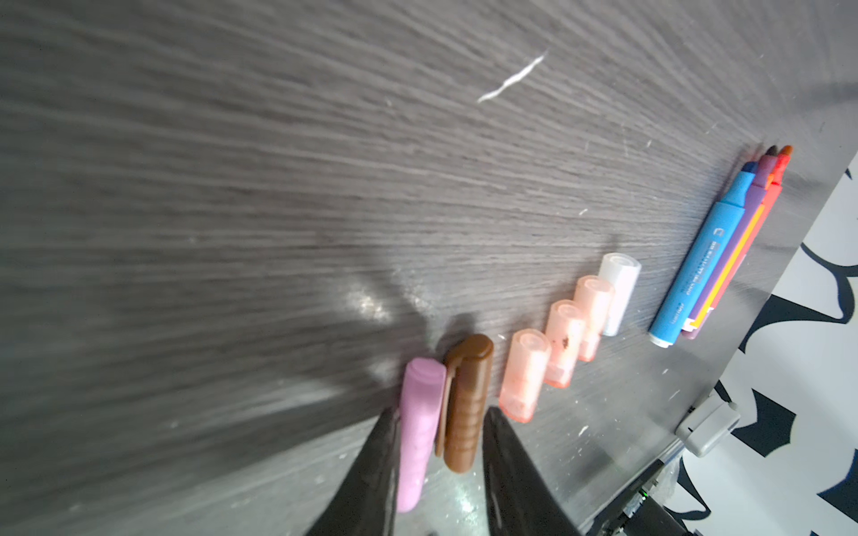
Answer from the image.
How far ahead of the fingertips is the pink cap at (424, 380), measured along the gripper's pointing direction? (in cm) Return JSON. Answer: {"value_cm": 0.5}
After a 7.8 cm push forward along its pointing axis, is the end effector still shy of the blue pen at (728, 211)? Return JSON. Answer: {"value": true}
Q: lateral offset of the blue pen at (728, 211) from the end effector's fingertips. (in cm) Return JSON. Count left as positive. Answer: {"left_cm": -18.2}
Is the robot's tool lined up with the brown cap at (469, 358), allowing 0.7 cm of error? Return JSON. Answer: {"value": false}
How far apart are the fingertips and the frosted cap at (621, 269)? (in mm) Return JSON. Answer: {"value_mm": 102}
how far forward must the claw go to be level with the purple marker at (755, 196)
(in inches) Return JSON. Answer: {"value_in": 5.1}
